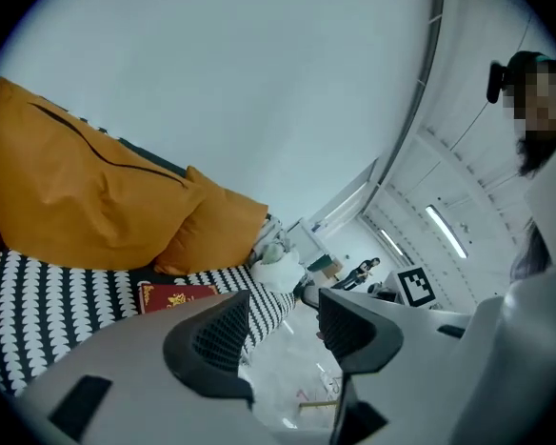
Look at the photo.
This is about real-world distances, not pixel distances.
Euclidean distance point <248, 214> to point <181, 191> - 38.4 cm
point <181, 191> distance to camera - 30.0 cm
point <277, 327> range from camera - 73.3 cm
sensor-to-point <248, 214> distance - 67.2 cm
